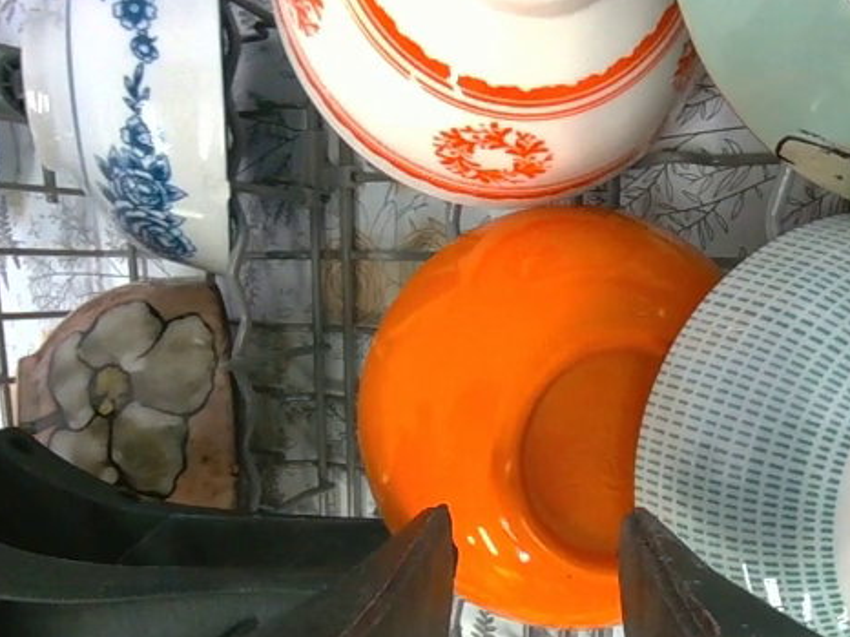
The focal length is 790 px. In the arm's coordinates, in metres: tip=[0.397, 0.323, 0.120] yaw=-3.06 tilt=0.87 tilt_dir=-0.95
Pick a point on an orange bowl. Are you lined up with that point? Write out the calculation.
Orange bowl: at (533, 323)
Where the gripper would land, going straight down: (591, 499)
Gap right in the picture ≈ -0.015 m
Gap up in the picture ≈ 0.037 m
Picture right, in the arm's axes = (cos(yaw), sin(yaw)) = (cos(-3.06), sin(-3.06)) = (-0.997, -0.082)
Picture up, in the arm's axes = (-sin(yaw), cos(yaw)) = (0.082, -0.997)
Move = gap right · picture right + gap up · picture up = -0.015 · (-0.997, -0.082) + 0.037 · (0.082, -0.997) = (0.018, -0.036) m
New position = tip + move = (0.397, 0.323) + (0.018, -0.036) = (0.415, 0.287) m
Length of the move = √(0.018² + (-0.036)²) = 0.040 m
Lined up (within 0.02 m)? 0.040 ≥ 0.02, so no
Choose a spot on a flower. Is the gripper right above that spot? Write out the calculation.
Flower: at (130, 369)
Where the gripper would land, going straight down: (591, 499)
Gap right in the picture ≈ -0.172 m
Gap up in the picture ≈ 0.021 m
Picture right, in the arm's axes = (cos(yaw), sin(yaw)) = (cos(-3.06), sin(-3.06)) = (-0.997, -0.082)
Picture up, in the arm's axes = (-sin(yaw), cos(yaw)) = (0.082, -0.997)
Move = gap right · picture right + gap up · picture up = -0.172 · (-0.997, -0.082) + 0.021 · (0.082, -0.997) = (0.173, -0.007) m
New position = tip + move = (0.397, 0.323) + (0.173, -0.007) = (0.570, 0.316) m
Length of the move = √(0.173² + (-0.007)²) = 0.173 m
Lined up (within 0.02 m)? 0.173 ≥ 0.02, so no
